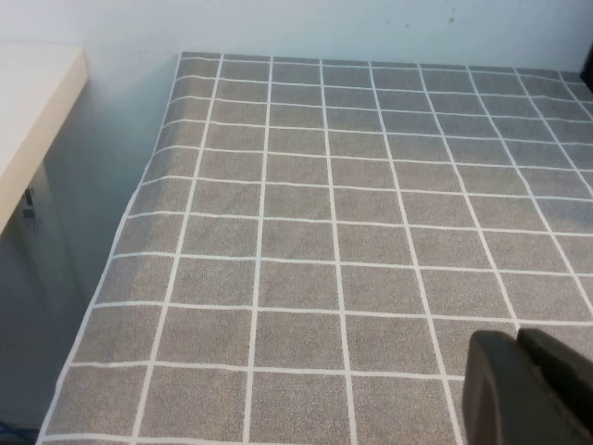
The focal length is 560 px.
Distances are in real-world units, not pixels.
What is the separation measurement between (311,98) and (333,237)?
20.1 centimetres

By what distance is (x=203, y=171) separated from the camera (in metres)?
0.426

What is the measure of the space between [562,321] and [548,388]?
0.270 meters

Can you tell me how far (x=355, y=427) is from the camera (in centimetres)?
26.7

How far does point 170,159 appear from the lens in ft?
1.432

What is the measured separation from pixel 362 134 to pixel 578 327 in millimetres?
235

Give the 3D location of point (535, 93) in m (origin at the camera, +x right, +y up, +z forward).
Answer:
(0.242, 0.137, 0.564)

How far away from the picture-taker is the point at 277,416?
0.269 m

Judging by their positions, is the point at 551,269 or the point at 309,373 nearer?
the point at 309,373

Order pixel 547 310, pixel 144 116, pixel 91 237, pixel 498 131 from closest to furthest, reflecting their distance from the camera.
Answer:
pixel 547 310 → pixel 498 131 → pixel 144 116 → pixel 91 237

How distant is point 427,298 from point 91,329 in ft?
0.631

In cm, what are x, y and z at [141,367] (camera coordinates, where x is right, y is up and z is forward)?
(-7.7, -7.0, 28.6)

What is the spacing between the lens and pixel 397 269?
35.4 centimetres

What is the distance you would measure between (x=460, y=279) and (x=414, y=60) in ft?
1.072

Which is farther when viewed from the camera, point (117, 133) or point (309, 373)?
point (117, 133)

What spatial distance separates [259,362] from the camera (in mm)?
292

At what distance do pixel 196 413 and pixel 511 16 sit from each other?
50.2 centimetres

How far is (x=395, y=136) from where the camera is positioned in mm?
485

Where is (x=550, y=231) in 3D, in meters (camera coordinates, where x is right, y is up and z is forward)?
(0.180, -0.001, 0.395)

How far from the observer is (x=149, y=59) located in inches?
23.54

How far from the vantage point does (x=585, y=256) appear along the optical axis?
0.377 m

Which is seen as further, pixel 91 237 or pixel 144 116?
pixel 91 237

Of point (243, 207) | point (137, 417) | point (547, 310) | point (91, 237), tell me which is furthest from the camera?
point (91, 237)
